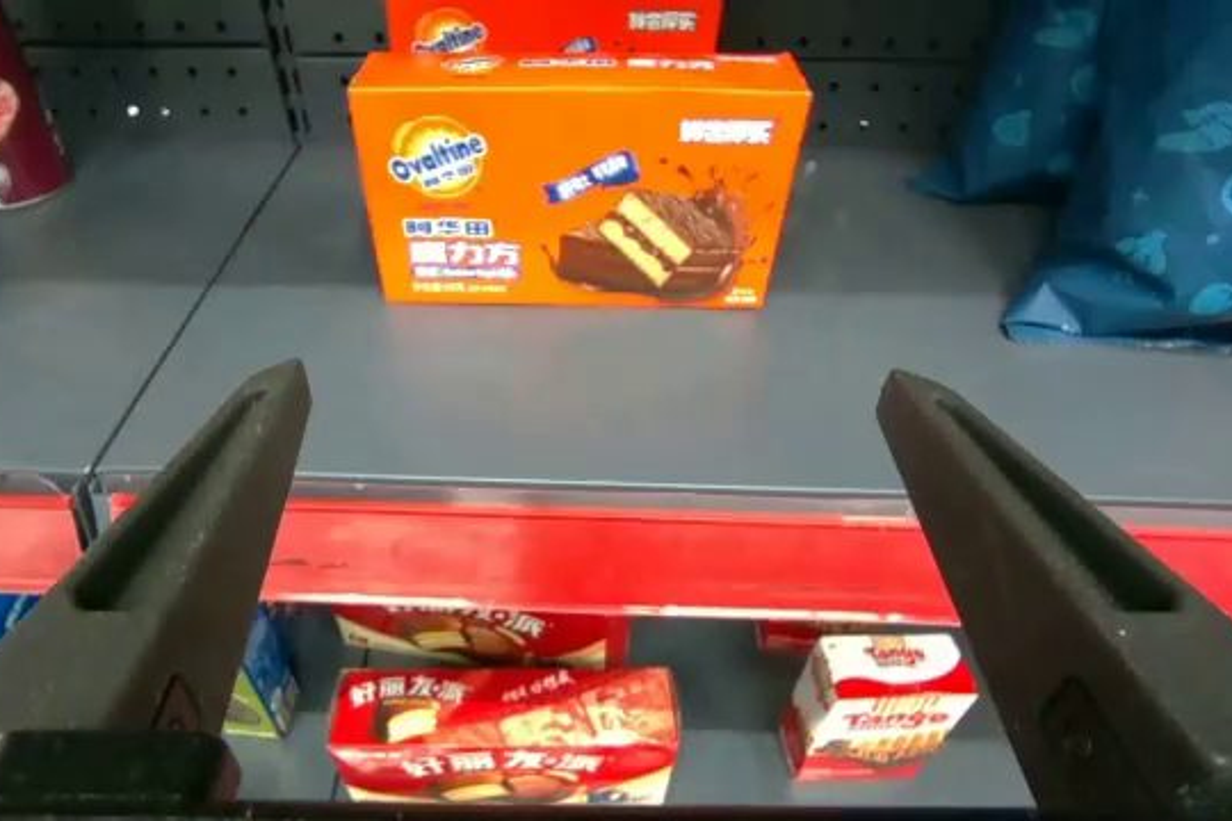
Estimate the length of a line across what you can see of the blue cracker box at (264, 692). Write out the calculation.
Physical size ≈ 8.3 cm
Opposite edges: (254, 735), (280, 633)
Size in the image = sqrt((280 - 254)^2 + (735 - 633)^2) = 105 px
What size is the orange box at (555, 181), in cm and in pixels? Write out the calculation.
Physical size ≈ 18.1 cm
Opposite edges: (363, 181), (790, 181)
Size in the image = 790 - 363 = 427 px
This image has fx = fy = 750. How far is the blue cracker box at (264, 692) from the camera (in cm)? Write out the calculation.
Distance = focal length * physical size / size in the image = 750 * 8.3 / 105 = 59.3 cm
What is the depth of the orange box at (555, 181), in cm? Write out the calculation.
Distance = focal length * physical size / size in the image = 750 * 18.1 / 427 = 31.8 cm
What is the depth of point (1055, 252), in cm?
34.7
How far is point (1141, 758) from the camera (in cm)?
6.8
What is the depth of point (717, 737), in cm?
63.9
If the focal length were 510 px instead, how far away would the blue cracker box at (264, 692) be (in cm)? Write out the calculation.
Distance = focal length * physical size / size in the image = 510 * 8.3 / 105 = 40.3 cm
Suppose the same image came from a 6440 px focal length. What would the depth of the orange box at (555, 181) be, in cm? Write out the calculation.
Distance = focal length * physical size / size in the image = 6440 * 18.1 / 427 = 273.0 cm
